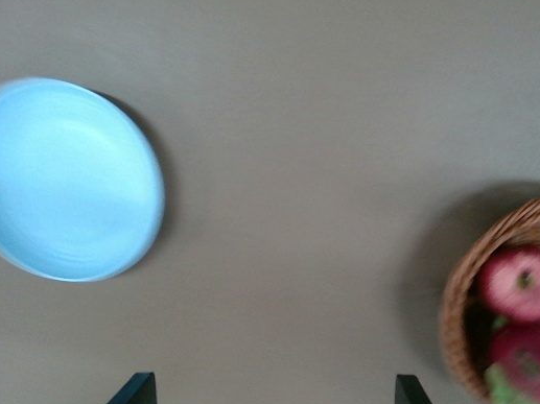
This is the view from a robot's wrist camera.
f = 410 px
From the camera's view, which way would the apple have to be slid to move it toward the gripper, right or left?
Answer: left
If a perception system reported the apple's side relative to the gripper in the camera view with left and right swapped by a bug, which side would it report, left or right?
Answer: left
